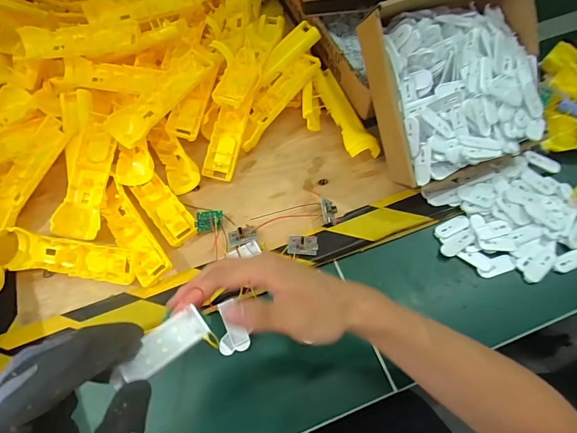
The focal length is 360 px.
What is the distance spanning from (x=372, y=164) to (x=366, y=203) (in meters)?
0.064

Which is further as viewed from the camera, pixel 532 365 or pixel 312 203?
pixel 532 365

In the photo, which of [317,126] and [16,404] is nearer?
[16,404]

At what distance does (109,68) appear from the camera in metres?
0.501

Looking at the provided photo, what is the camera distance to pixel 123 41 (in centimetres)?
48.4

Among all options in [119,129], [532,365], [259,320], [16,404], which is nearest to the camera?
[16,404]

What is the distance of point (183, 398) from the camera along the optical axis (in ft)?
1.294

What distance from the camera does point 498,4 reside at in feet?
1.470

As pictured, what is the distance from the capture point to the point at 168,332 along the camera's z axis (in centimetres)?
21.3

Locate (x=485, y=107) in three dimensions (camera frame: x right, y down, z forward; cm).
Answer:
(23.0, -12.8, 41.9)

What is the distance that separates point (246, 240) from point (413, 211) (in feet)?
0.717

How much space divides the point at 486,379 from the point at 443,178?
0.216 metres

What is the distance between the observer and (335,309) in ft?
0.915

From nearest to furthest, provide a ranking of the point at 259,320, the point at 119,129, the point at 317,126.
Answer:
the point at 259,320
the point at 119,129
the point at 317,126

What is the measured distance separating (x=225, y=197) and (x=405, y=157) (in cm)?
23.5

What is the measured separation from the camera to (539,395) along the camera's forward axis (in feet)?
1.055

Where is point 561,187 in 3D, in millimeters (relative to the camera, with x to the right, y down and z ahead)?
(358, -37, 469)

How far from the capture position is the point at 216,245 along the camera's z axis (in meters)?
0.444

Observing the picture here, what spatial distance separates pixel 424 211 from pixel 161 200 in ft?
1.130

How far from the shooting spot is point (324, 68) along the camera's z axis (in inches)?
21.92

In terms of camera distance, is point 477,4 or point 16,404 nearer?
point 16,404

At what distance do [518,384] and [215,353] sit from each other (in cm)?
30.1

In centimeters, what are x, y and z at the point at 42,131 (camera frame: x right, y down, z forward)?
(-31.9, -11.0, 46.5)
